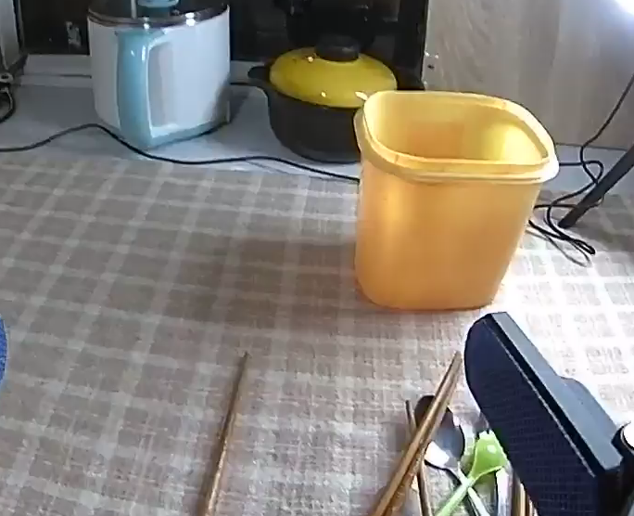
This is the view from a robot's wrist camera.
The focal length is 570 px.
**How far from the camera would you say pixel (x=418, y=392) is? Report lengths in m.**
0.395

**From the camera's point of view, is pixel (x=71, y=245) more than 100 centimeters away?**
No

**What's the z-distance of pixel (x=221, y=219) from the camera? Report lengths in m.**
0.531

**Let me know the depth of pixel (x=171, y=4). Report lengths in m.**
0.588

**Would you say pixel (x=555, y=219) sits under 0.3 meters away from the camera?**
No

